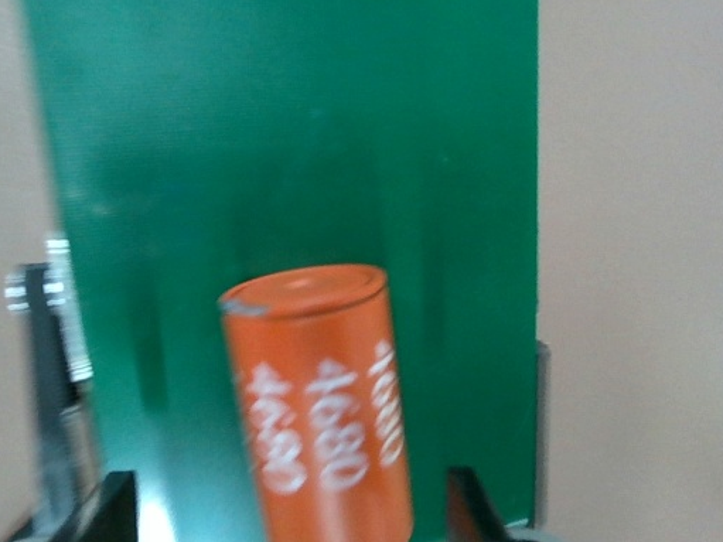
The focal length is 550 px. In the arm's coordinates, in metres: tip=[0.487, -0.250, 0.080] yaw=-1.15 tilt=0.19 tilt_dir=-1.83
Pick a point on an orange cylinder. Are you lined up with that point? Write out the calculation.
Orange cylinder: pixel (307, 330)
Going straight down, the gripper lands at: (295, 483)
Offset right in the picture ≈ 0.003 m
Offset up in the picture ≈ 0.053 m
Picture right, in the arm's axes = (cos(yaw), sin(yaw)) = (cos(-1.15), sin(-1.15)) = (0.408, -0.913)
Picture up, in the arm's axes = (-sin(yaw), cos(yaw)) = (0.913, 0.408)
Move = offset right × picture right + offset up × picture up = 0.003 × (0.408, -0.913) + 0.053 × (0.913, 0.408) = (0.050, 0.019) m
Goal = tip + move = (0.487, -0.250) + (0.050, 0.019) = (0.537, -0.231) m
Length of the move = √(0.050² + 0.019²) = 0.053 m
Lined up (within 0.02 m)? 0.053 ≥ 0.02, so no
